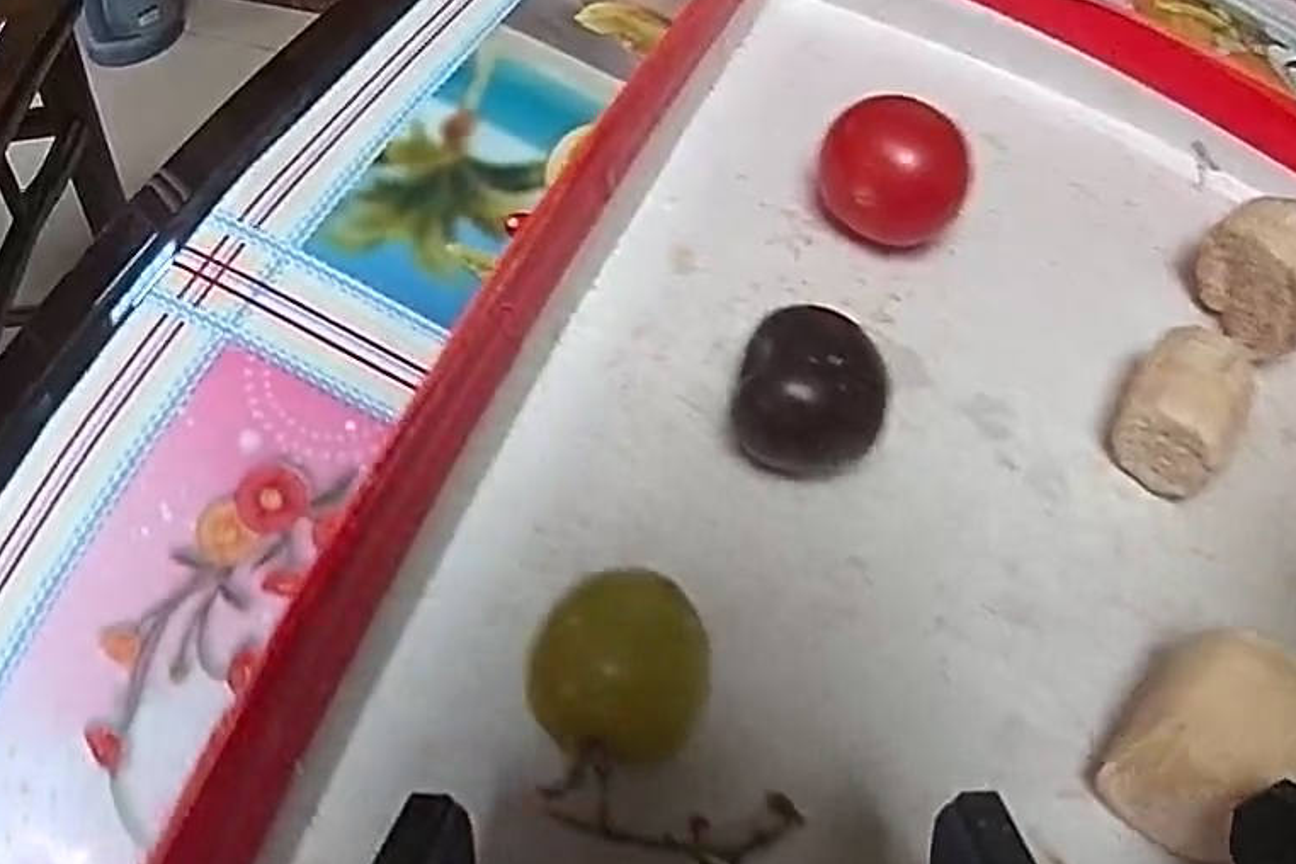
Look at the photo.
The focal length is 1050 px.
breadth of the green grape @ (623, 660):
24 mm.
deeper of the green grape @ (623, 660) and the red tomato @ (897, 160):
The red tomato.
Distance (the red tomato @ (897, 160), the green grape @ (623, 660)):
112 mm.
